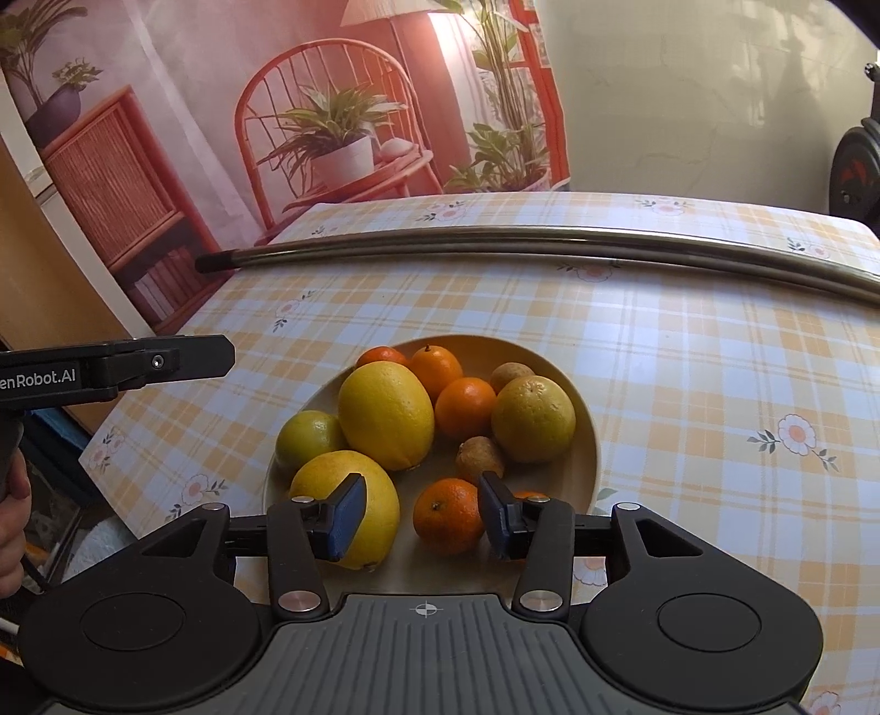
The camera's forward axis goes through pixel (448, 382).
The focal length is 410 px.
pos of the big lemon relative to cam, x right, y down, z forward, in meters [-0.019, 0.015, 0.217]
